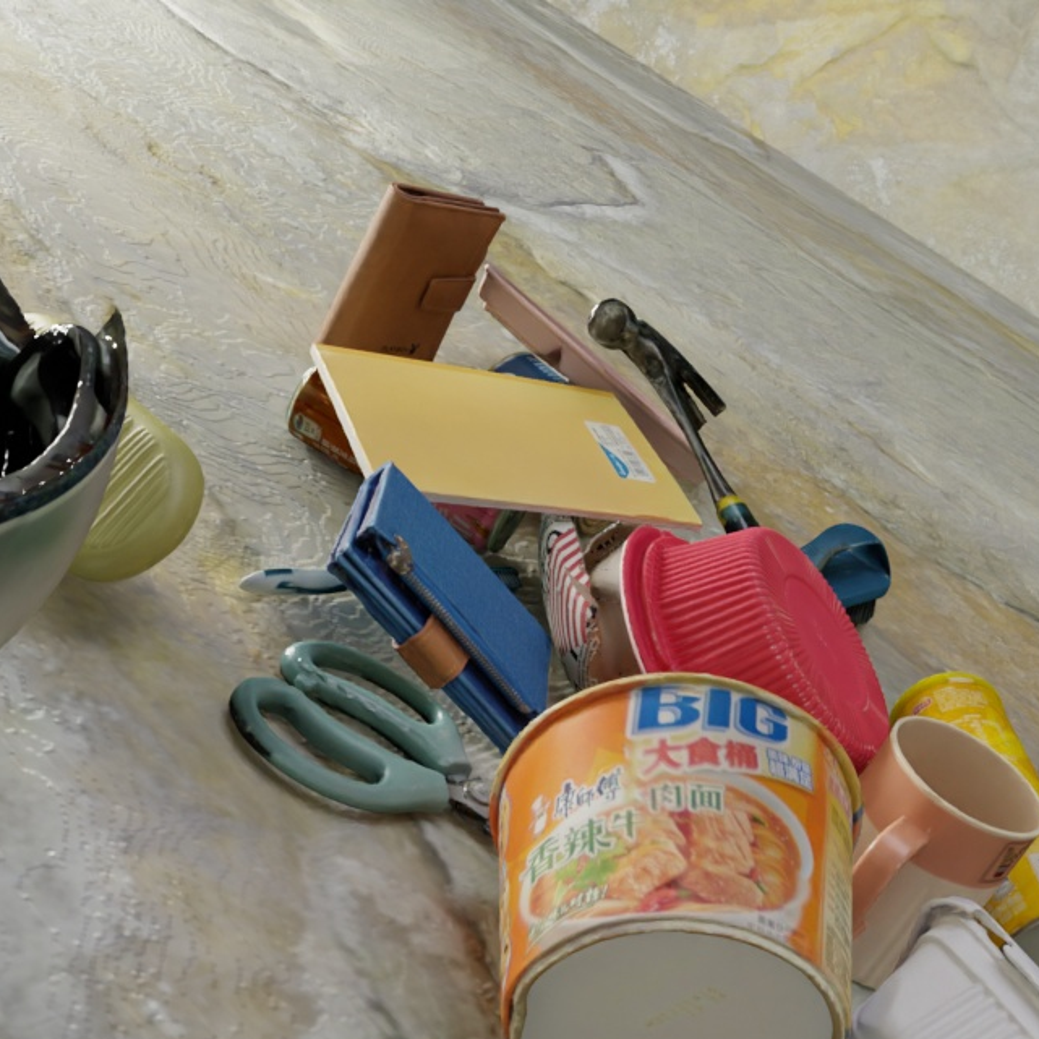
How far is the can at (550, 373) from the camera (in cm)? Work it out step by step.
Edge pixels: (508, 355), (601, 523)
Actual span parallel to the image plane ≈ 12.5 cm
Span in the image = √((601 - 508)² + (523 - 355)²) = 192 px
Focal length ≈ 1490 px
Depth = focal length × actual span / span in the image = 1490 × 12.5 / 192 = 97.0 cm
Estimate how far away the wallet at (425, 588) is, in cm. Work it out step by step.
Edge pixels: (353, 502), (544, 710)
Actual span parallel to the image plane ≈ 13.9 cm
Span in the image = √((544 - 353)² + (710 - 502)²) = 282 px
Depth = focal length × actual span / span in the image = 1490 × 13.9 / 282 = 73.4 cm
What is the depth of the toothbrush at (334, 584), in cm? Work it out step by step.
Edge pixels: (239, 582), (519, 576)
Actual span parallel to the image plane ≈ 14.8 cm
Span in the image = √((519 - 239)² + (582 - 576)²) = 280 px
Depth = focal length × actual span / span in the image = 1490 × 14.8 / 280 = 78.8 cm
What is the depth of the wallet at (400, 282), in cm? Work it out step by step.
Edge pixels: (452, 193), (377, 353)
Actual span parallel to the image plane ≈ 12.1 cm
Span in the image = √((452 - 377)² + (353 - 193)²) = 177 px
Depth = focal length × actual span / span in the image = 1490 × 12.1 / 177 = 101.9 cm
